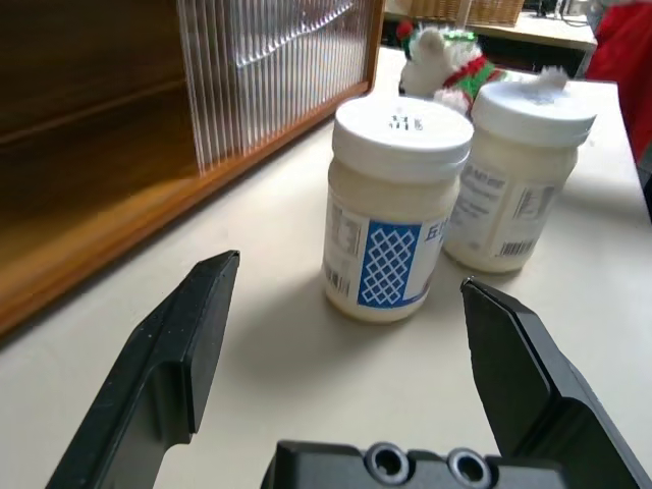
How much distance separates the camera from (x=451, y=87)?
35.0 centimetres

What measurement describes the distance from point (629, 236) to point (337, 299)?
0.23m

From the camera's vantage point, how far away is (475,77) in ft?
1.14

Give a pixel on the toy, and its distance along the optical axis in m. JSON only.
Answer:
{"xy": [438, 63], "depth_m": 0.354}

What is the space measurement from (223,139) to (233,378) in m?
0.17

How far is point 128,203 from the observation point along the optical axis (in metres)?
0.25

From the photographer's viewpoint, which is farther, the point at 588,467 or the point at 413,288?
the point at 413,288

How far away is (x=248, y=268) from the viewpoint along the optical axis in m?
0.24

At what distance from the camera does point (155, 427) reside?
0.07 metres

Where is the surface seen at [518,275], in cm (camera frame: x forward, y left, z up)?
(25.0, -12.0, -1.8)

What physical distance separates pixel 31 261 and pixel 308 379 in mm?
157

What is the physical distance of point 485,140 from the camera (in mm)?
210

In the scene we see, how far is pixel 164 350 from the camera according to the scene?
0.07m

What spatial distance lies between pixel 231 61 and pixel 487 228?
18.9 centimetres

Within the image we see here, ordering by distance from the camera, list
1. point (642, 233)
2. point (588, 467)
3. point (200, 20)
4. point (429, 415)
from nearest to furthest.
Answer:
point (588, 467) → point (429, 415) → point (200, 20) → point (642, 233)

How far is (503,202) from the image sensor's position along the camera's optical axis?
216 mm

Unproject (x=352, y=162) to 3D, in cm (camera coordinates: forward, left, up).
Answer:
(16.7, -1.1, 3.5)
